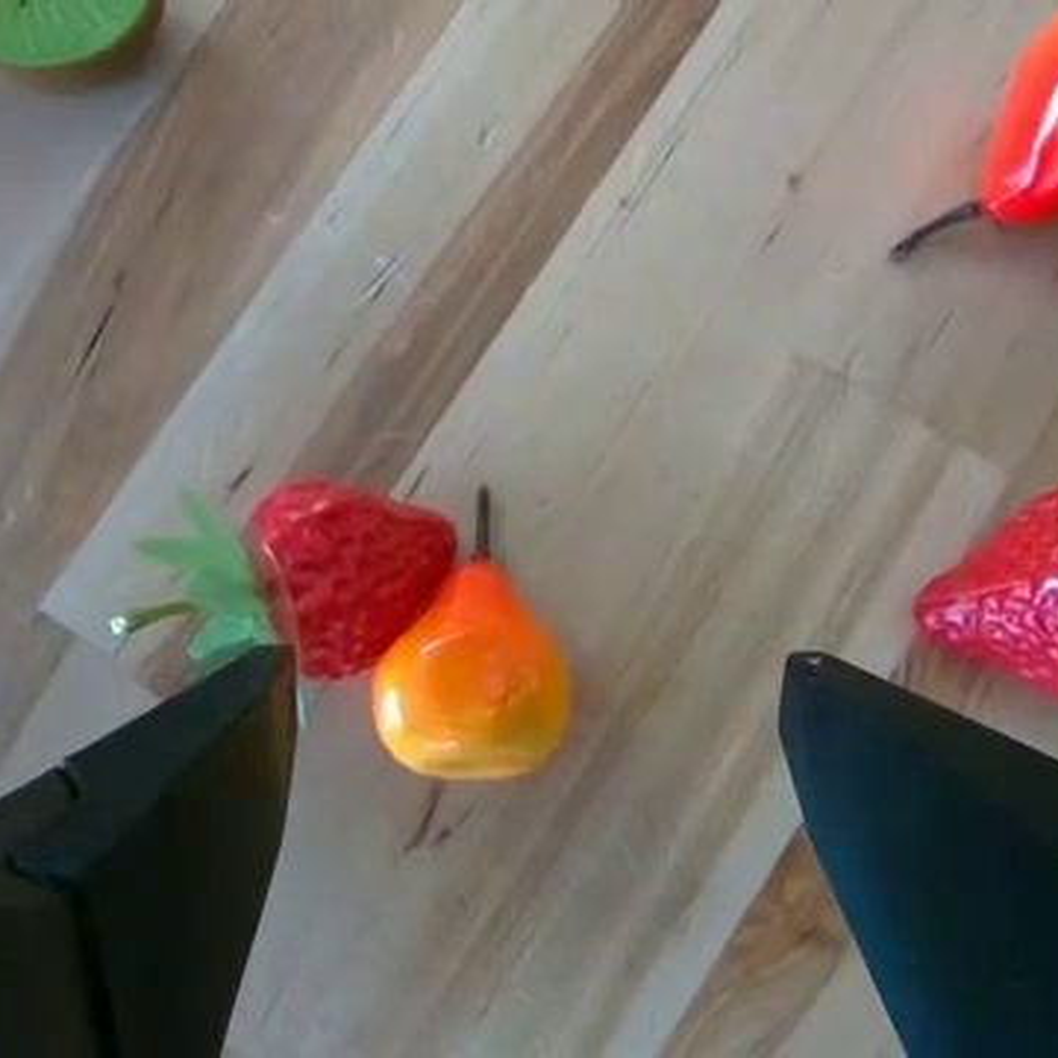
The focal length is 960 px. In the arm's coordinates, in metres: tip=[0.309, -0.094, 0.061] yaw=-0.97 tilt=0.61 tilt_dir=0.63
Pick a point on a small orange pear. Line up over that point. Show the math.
Small orange pear: at (471, 677)
Where the gripper would land: (523, 718)
Gap right in the image ≈ -0.008 m
Gap up in the image ≈ 0.006 m
Image right, in the arm's axes = (cos(yaw), sin(yaw)) = (cos(-0.97), sin(-0.97)) = (0.565, -0.825)
Image up, in the arm's axes = (-sin(yaw), cos(yaw)) = (0.825, 0.565)
Move = gap right * image right + gap up * image up = -0.008 * (0.565, -0.825) + 0.006 * (0.825, 0.565) = (0.000, 0.010) m
Goal = tip + move = (0.309, -0.094) + (0.000, 0.010) = (0.309, -0.084) m
Length of the move = sqrt(0.000^2 + 0.010^2) = 0.010 m
Lined up to begin with (within 0.02 m)? 0.010 < 0.02, so yes
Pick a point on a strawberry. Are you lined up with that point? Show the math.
Strawberry: at (339, 574)
Where the gripper would land: (523, 718)
Gap right in the image ≈ -0.027 m
Gap up in the image ≈ 0.022 m
Image right, in the arm's axes = (cos(yaw), sin(yaw)) = (cos(-0.97), sin(-0.97)) = (0.565, -0.825)
Image up, in the arm's axes = (-sin(yaw), cos(yaw)) = (0.825, 0.565)
Move = gap right * image right + gap up * image up = -0.027 * (0.565, -0.825) + 0.022 * (0.825, 0.565) = (0.003, 0.035) m
Goal = tip + move = (0.309, -0.094) + (0.003, 0.035) = (0.312, -0.059) m
Length of the move = sqrt(0.003^2 + 0.035^2) = 0.035 m
Lined up (within 0.02 m)? 0.035 >= 0.02, so no
